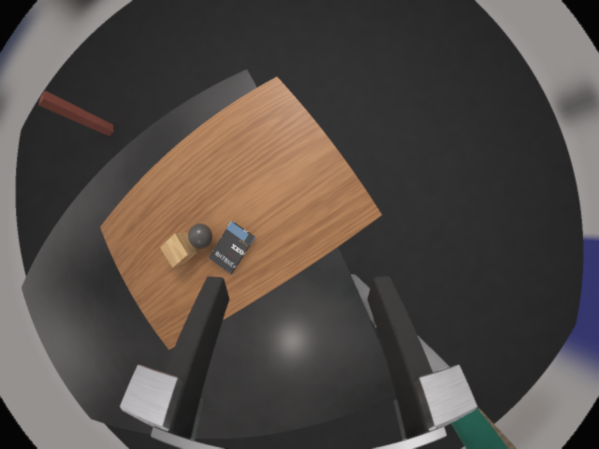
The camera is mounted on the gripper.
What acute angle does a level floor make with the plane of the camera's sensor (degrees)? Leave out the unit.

1

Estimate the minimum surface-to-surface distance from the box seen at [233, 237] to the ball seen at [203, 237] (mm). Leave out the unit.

10

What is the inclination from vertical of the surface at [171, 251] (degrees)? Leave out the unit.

90

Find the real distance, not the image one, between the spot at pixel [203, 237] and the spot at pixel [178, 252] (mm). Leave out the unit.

53

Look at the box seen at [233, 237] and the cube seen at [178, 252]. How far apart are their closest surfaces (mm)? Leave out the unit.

25

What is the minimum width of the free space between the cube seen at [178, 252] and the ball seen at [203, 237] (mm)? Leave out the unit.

7

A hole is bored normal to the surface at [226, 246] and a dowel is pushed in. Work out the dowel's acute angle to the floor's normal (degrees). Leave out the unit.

0

